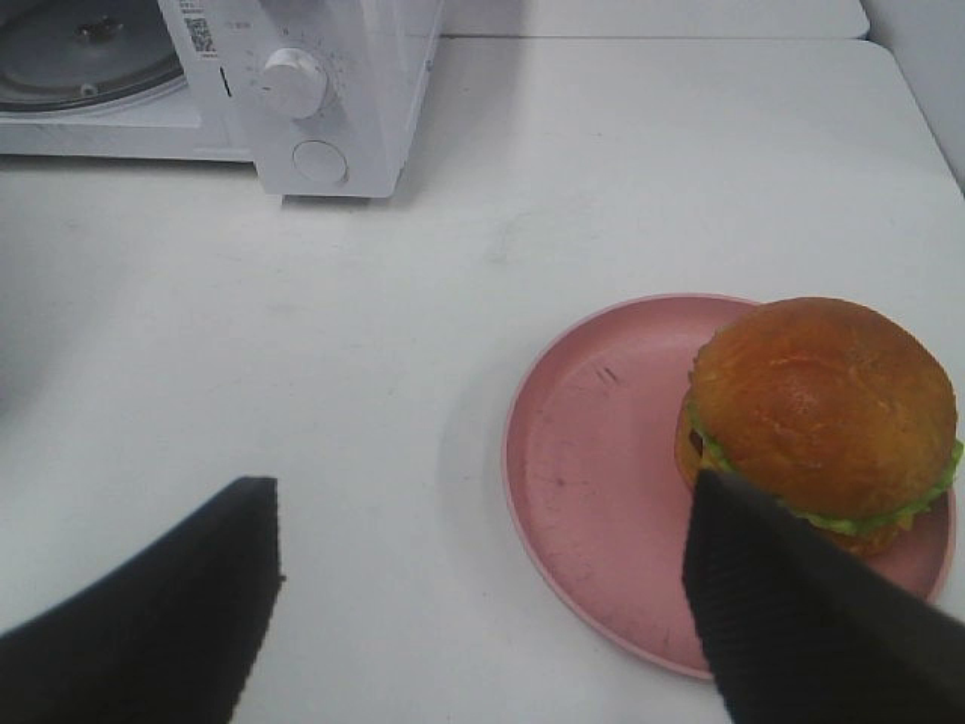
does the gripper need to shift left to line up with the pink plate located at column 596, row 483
nope
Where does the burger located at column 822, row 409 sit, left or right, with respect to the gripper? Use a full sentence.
Measured against the claw, the burger located at column 822, row 409 lies right.
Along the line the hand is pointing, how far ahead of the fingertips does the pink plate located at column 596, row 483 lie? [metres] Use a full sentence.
Moving straight along its axis, the tool tip reaches the level of the pink plate located at column 596, row 483 after 0.233 m.
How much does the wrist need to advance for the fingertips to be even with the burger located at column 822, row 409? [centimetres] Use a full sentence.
For the fingertips to be even with the burger located at column 822, row 409, the arm must advance 16.5 cm.
